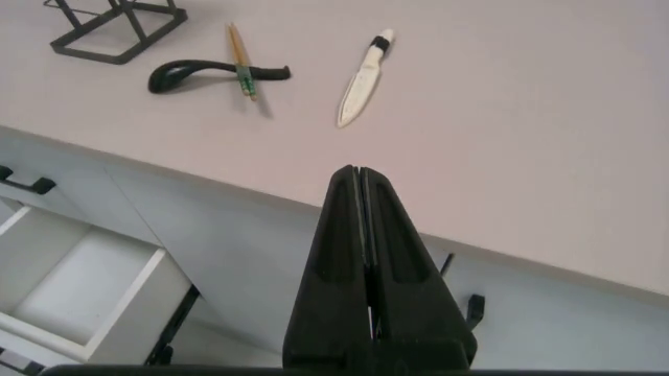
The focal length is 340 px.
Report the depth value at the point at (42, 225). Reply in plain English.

Depth: 62.4 centimetres.

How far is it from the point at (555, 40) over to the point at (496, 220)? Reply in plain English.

Just about 39.6 centimetres.

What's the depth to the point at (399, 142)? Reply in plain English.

The point at (399, 142) sits about 33.0 centimetres away.

